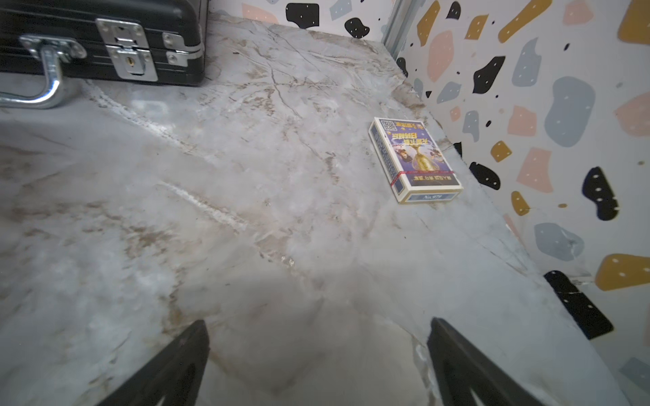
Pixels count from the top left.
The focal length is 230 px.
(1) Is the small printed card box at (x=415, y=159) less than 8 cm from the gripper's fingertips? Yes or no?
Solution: No
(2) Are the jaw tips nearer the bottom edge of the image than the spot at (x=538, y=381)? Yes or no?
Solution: No
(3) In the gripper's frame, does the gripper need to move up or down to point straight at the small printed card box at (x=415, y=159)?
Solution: Up
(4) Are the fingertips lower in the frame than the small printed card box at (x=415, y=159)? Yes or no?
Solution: Yes
